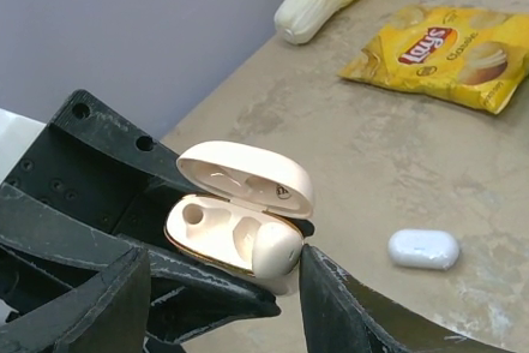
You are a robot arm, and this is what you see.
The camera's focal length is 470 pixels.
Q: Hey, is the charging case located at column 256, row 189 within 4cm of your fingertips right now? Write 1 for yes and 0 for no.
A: 1
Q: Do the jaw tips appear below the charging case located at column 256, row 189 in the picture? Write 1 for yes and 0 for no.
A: 1.
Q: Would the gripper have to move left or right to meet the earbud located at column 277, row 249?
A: Right.
